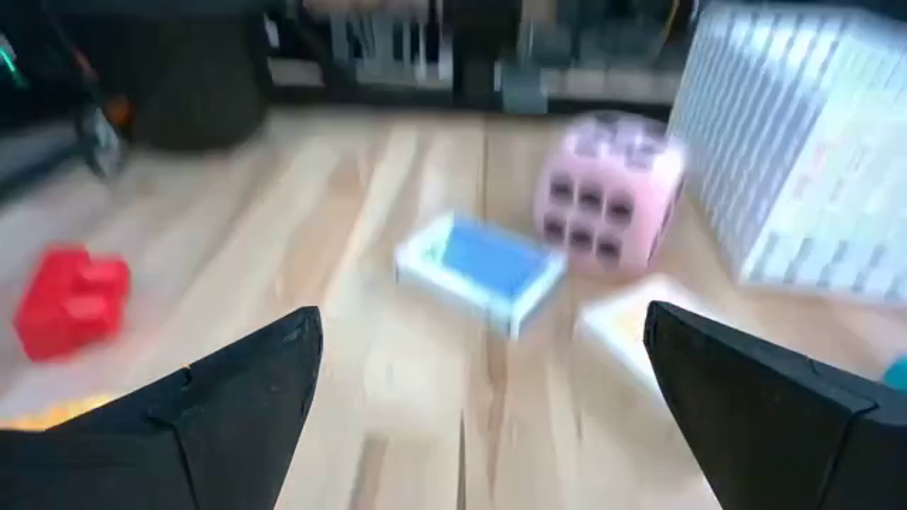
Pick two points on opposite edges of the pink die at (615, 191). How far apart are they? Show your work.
Physical span ≈ 7.9 cm
Edges: (547, 164), (669, 214)
Apparent span = √((669 − 547)² + (214 − 164)²) = 132 px
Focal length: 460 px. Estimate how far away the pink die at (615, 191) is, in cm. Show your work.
Distance from the camera = focal length × physical span ÷ apparent span = 460 × 7.9 ÷ 132 = 27.5 cm
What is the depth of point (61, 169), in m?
0.415
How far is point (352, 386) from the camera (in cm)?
23.4
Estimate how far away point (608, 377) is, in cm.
24.3
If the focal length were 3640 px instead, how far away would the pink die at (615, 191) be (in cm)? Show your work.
Distance from the camera = focal length × physical span ÷ apparent span = 3640 × 7.9 ÷ 132 = 217.8 cm
